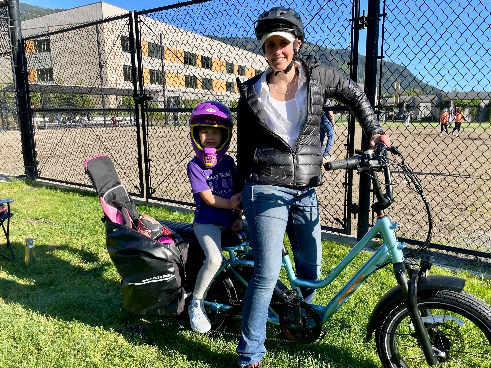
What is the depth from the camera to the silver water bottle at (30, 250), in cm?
432.8
